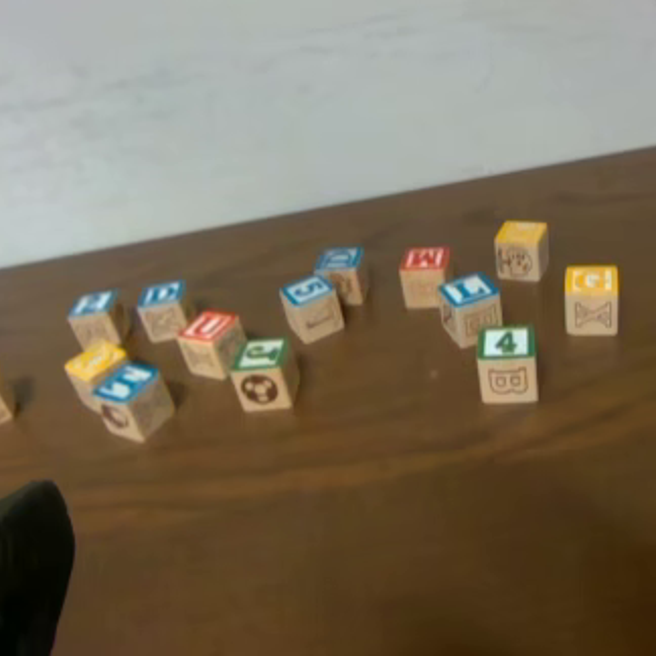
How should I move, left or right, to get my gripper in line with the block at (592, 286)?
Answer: Right.
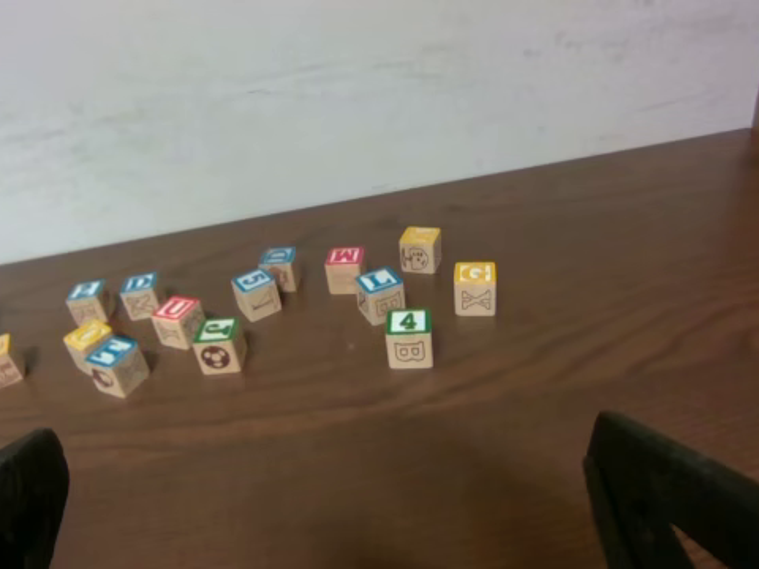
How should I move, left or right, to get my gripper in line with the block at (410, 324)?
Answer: Right.
